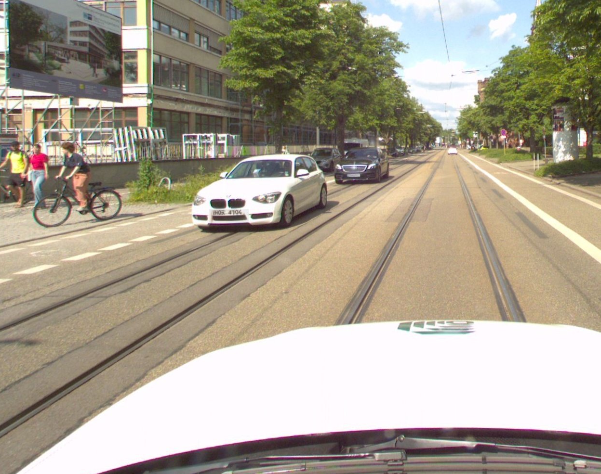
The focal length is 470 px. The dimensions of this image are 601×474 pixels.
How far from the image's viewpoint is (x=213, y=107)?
4610cm

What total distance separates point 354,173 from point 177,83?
104 ft

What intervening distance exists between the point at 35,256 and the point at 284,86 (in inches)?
763

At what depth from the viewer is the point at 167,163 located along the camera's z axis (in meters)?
23.6

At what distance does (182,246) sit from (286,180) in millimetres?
2364

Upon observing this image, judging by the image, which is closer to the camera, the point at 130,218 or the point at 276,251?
the point at 276,251

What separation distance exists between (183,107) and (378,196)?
31238 millimetres

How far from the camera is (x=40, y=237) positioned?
35.9 ft

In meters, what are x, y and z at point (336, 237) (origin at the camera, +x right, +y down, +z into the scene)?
(0.64, 0.01, 8.16)

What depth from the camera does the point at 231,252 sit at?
7.70m

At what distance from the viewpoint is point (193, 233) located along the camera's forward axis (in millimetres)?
9627

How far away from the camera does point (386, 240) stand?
7.68 metres

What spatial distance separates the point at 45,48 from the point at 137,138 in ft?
23.2

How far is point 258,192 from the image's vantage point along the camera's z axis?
9304 mm

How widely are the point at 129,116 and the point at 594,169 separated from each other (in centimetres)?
3812

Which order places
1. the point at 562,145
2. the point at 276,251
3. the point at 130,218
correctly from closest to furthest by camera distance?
1. the point at 276,251
2. the point at 130,218
3. the point at 562,145

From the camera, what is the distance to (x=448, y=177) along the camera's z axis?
21720 millimetres

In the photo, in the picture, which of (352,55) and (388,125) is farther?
(388,125)

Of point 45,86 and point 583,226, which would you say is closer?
point 583,226

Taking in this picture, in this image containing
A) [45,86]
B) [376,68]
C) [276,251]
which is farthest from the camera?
[376,68]

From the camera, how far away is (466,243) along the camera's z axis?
273 inches

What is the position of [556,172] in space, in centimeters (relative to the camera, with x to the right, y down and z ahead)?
(1204, -276, 2001)

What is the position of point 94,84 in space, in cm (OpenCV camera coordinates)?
(-756, -584, 1978)
